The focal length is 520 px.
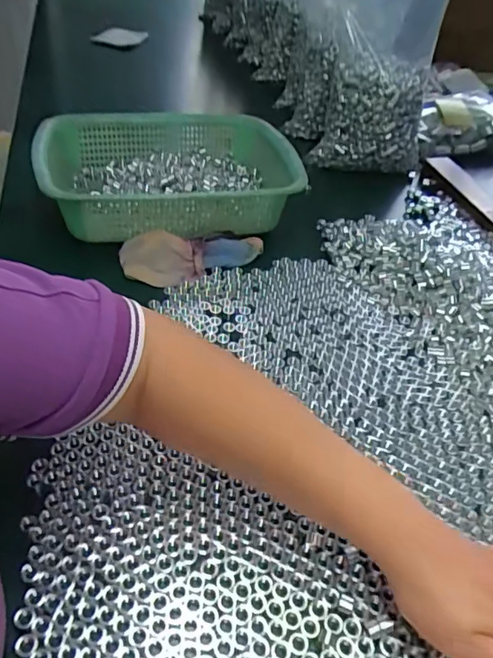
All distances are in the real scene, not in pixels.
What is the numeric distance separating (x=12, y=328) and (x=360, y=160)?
65.7cm

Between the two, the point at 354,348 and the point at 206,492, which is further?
the point at 354,348

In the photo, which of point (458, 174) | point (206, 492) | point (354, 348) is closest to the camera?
point (206, 492)

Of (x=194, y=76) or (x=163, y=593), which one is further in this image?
(x=194, y=76)

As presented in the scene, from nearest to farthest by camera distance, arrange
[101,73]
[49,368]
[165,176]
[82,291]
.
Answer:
[49,368]
[82,291]
[165,176]
[101,73]

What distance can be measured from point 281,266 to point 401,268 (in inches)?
5.39

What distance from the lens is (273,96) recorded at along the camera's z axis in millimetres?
1083

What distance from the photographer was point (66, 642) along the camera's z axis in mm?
310

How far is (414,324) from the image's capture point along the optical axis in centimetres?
54.6

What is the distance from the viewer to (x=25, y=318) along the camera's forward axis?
0.884 ft

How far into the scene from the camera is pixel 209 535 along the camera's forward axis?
0.368 meters

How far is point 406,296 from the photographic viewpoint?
0.573 meters

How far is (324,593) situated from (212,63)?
4.464ft

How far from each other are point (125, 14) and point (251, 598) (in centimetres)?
132.2

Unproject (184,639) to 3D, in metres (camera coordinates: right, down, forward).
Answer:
(-0.038, 0.189, 0.318)

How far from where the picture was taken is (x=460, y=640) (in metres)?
0.288

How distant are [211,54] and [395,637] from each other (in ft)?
4.589

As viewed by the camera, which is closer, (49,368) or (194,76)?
(49,368)

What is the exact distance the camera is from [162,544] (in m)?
0.360

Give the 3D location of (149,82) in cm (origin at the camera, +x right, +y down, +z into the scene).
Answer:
(-24.8, -63.2, 133.7)

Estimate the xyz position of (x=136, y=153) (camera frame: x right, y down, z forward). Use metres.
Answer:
(-0.150, -0.239, 0.712)

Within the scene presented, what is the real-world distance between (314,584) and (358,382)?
0.192 m

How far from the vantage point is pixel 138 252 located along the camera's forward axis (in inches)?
23.01
